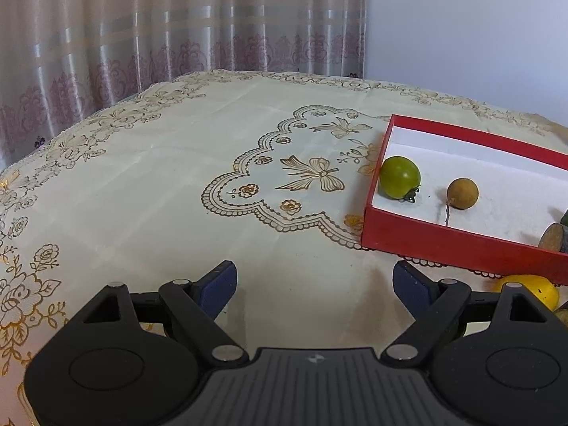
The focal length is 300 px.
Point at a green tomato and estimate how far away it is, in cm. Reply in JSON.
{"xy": [400, 178], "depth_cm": 22.9}
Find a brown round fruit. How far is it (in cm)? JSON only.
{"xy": [462, 194], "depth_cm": 22.3}
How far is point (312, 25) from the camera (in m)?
1.07
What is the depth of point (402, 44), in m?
1.15
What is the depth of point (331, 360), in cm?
5.9
